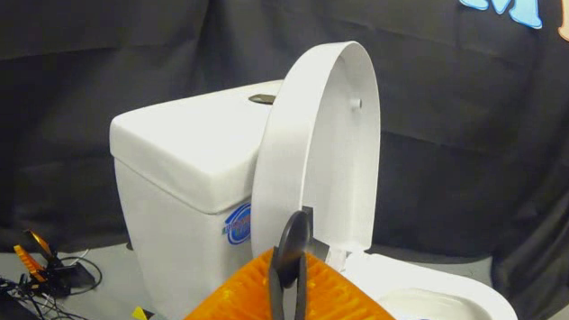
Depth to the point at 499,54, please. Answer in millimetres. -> About 771 mm from the camera.
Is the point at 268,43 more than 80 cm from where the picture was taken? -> yes
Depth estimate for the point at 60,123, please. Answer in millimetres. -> The camera is 826 mm from the point at 60,123.
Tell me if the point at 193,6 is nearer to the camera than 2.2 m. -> yes
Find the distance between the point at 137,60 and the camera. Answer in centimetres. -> 93.3 cm or so.
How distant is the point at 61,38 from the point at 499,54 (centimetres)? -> It's about 157.6 cm.
